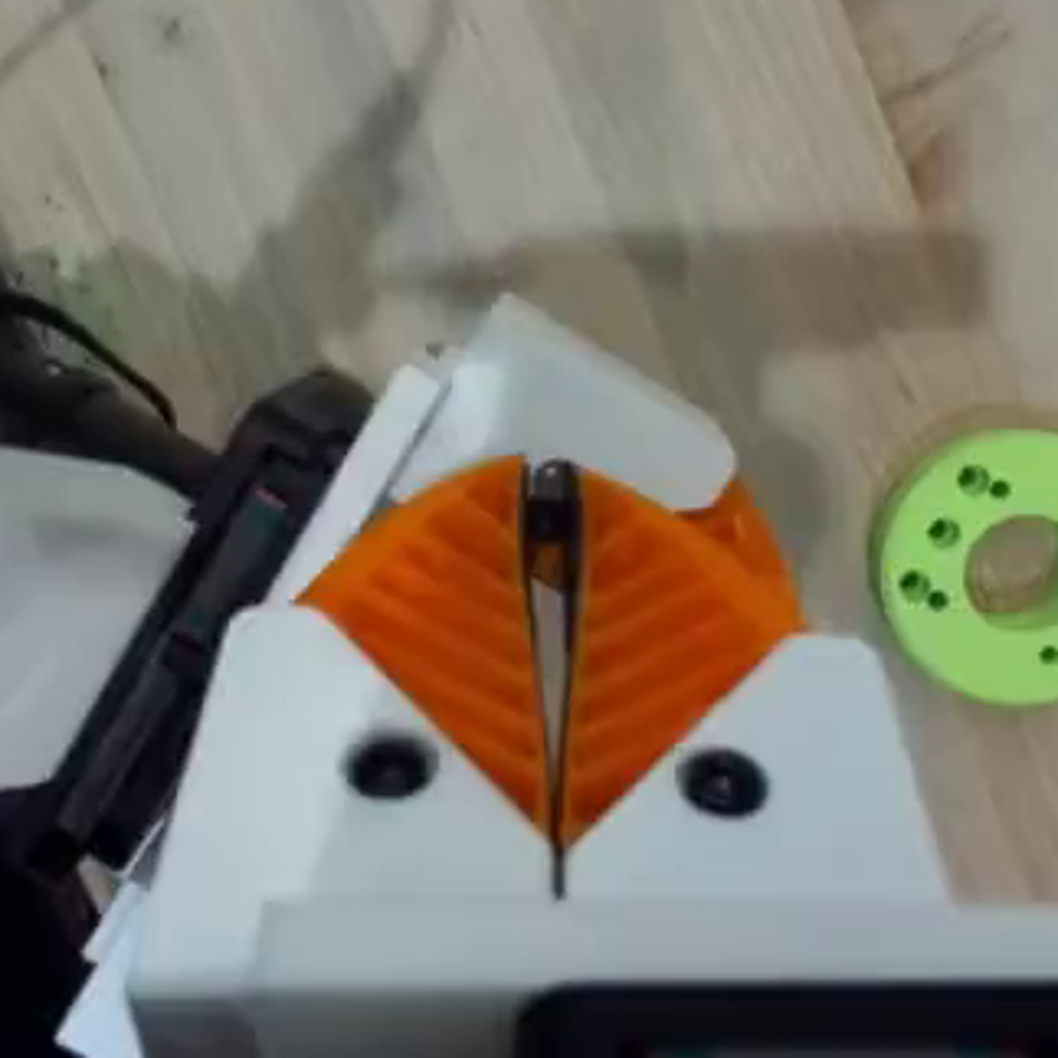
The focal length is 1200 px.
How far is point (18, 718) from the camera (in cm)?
19.3
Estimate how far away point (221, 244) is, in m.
0.398
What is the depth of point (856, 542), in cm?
40.1
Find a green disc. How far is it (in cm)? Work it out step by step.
Pixel: (1023, 660)
Endpoints: (1015, 430), (1015, 705)
Size in pixels = 705 - 430 = 275 px
Actual size ≈ 9.1 cm
Depth = focal length * actual size / size in pixels = 1200 * 9.1 / 275 = 39.7 cm
